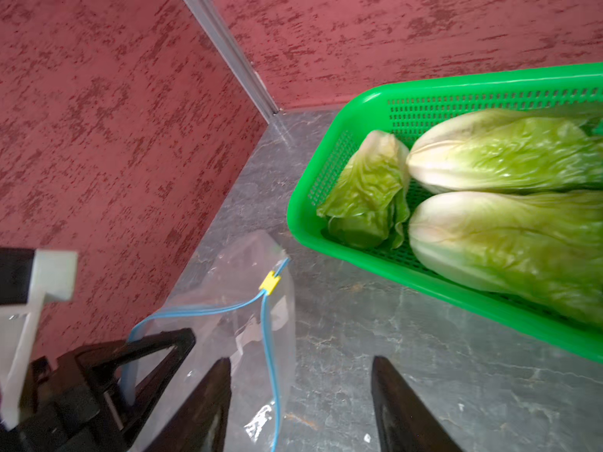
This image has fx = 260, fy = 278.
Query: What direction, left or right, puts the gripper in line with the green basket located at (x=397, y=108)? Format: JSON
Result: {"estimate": "right"}
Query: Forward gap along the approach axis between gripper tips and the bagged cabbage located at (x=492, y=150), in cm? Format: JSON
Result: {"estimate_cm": 21.4}
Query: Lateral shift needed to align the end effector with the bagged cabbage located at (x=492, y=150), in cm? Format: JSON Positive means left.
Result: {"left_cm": -20.2}
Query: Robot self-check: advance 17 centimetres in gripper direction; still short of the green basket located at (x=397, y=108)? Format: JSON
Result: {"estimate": true}
